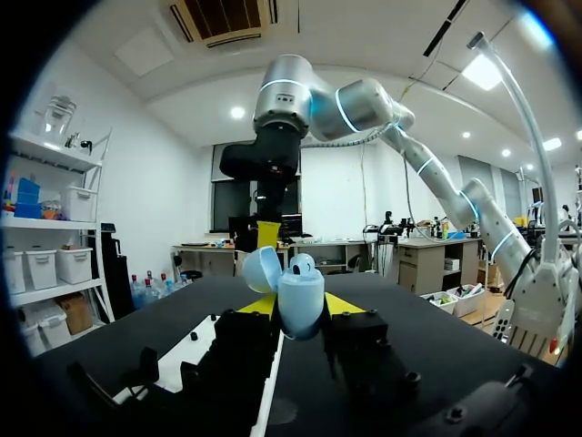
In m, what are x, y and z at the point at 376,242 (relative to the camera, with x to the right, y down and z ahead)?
(0.986, 0.262, 2.342)

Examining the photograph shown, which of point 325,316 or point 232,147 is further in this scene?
point 232,147

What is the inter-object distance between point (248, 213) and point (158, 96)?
2.325 metres

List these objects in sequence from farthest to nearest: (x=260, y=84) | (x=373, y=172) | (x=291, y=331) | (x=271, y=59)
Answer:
1. (x=373, y=172)
2. (x=260, y=84)
3. (x=271, y=59)
4. (x=291, y=331)

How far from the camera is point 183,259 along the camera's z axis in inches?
105.95

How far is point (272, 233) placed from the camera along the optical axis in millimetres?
229

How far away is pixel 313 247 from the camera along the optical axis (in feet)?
9.178

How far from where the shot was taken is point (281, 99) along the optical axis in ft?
0.816

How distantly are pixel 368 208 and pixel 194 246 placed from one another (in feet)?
8.742

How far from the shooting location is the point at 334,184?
2990mm

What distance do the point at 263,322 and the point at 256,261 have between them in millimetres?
39

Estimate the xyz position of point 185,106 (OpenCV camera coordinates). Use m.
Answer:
(-1.431, -1.437, 1.747)

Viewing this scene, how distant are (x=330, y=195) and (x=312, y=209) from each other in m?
0.372

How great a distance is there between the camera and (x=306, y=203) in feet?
9.790

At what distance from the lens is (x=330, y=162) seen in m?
3.021

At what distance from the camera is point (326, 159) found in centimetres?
302.9

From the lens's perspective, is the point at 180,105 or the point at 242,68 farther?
the point at 180,105

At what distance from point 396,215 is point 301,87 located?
9.537 ft

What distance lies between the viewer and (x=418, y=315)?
29.2 centimetres

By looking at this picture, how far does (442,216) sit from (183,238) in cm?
441.7

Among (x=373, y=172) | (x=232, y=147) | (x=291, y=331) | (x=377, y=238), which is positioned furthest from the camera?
(x=373, y=172)

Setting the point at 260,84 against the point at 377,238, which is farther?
the point at 377,238

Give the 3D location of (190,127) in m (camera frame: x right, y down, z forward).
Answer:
(-1.631, -1.408, 2.264)
